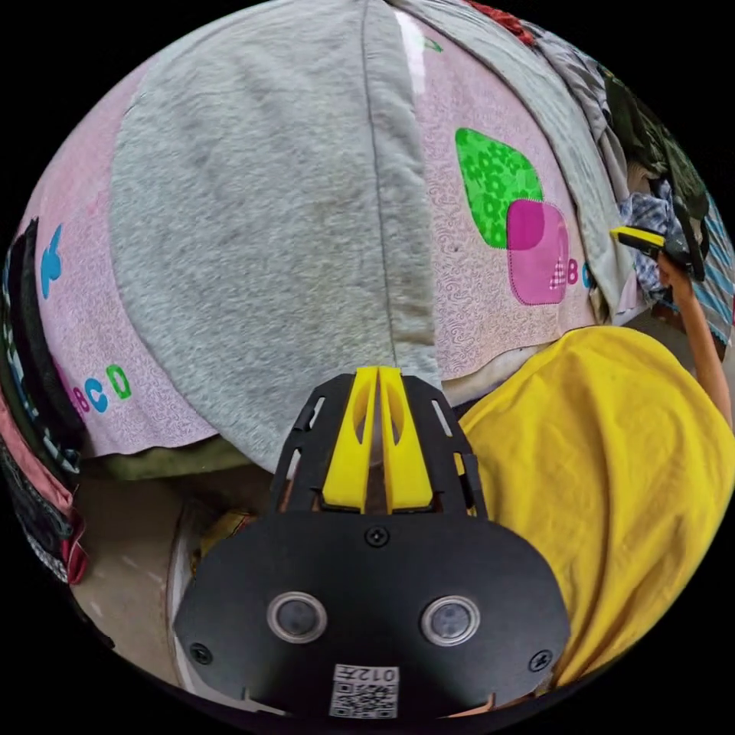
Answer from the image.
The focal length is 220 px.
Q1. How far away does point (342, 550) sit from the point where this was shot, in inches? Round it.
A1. 2

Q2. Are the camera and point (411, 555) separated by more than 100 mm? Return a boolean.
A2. false

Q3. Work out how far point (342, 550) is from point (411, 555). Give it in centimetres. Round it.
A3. 2

